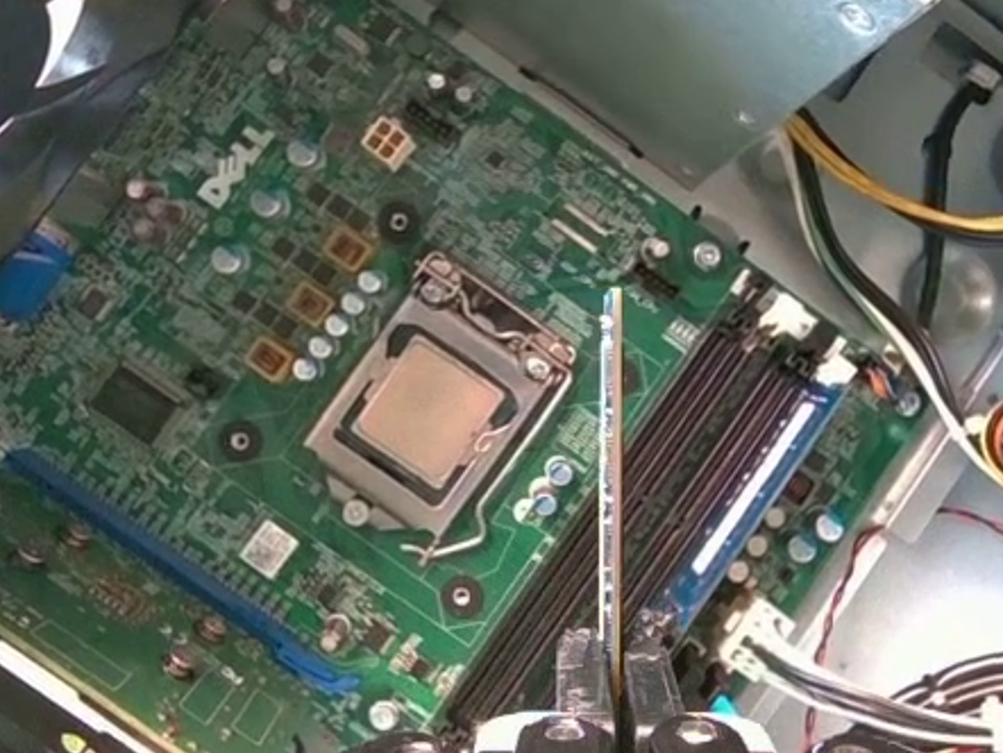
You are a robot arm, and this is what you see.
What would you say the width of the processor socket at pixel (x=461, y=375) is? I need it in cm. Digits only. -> 4.9
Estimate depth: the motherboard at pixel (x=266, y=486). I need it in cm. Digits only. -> 24.9
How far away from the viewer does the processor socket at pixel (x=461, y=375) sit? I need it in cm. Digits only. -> 24.7
